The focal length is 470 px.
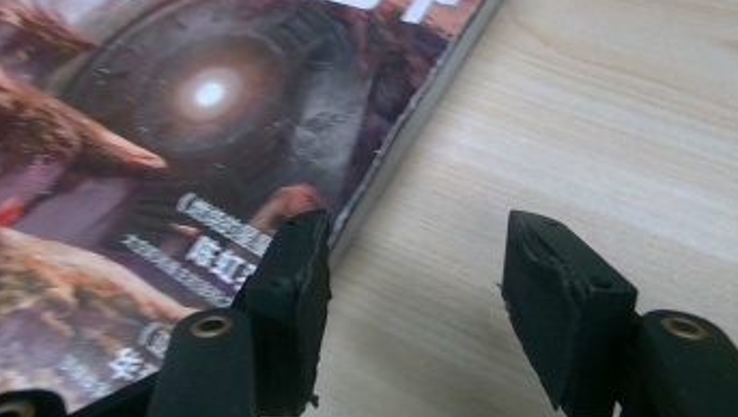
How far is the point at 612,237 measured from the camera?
0.395ft

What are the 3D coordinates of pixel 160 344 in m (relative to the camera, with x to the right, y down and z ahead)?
(-0.052, 0.034, 0.117)

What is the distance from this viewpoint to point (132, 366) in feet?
0.378

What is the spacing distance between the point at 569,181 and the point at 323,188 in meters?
0.068

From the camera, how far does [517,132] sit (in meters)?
0.139

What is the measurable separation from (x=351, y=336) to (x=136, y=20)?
136 mm

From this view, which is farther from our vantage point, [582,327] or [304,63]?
[304,63]

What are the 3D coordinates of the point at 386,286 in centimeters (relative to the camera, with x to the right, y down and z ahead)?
(0.5, 2.1, 12.4)

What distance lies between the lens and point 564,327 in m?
0.071

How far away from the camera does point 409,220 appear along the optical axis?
0.432 ft

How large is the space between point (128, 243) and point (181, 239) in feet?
0.051

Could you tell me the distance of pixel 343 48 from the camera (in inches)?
5.87

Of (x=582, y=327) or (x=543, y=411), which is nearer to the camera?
(x=582, y=327)

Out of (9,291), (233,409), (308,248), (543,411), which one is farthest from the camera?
(9,291)

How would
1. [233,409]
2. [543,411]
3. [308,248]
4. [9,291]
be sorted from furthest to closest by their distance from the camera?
[9,291] > [543,411] > [308,248] > [233,409]

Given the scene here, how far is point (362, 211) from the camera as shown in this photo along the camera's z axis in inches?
5.14

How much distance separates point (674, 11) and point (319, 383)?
0.153m

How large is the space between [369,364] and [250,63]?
10.1 centimetres

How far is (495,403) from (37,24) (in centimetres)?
20.1

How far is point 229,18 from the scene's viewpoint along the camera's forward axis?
6.38 inches

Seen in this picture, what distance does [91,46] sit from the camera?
165 millimetres

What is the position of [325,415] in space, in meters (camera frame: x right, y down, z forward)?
(-0.010, 0.050, 0.112)

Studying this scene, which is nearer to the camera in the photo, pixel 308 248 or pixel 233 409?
pixel 233 409
